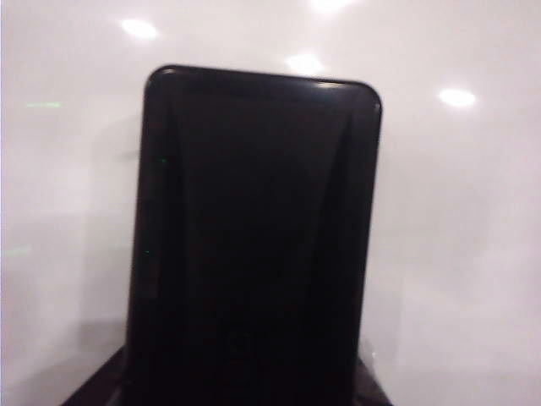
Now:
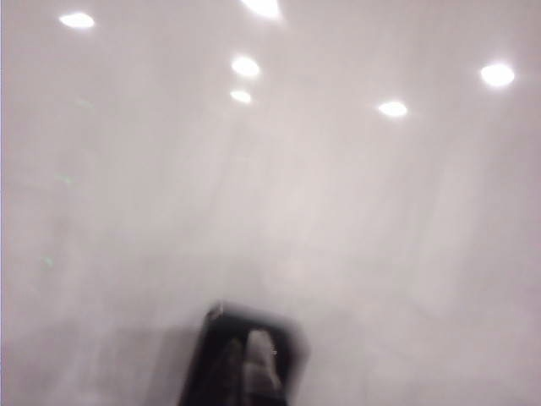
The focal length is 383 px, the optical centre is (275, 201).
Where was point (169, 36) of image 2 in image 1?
out of view
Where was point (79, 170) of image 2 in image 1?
out of view
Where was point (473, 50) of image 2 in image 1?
out of view
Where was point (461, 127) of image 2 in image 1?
out of view
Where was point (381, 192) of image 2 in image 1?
out of view
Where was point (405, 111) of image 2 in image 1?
out of view
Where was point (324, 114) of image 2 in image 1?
out of view
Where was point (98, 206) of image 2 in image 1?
out of view
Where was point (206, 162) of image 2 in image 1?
out of view
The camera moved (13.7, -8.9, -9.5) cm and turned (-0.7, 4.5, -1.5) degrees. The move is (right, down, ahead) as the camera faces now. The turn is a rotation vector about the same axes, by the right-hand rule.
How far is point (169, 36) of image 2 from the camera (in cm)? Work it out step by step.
Match in image 1: out of view, so can't triangulate
Depth ≈ 18.4 cm
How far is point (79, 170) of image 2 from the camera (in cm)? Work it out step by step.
Match in image 1: out of view, so can't triangulate
Depth ≈ 19.2 cm
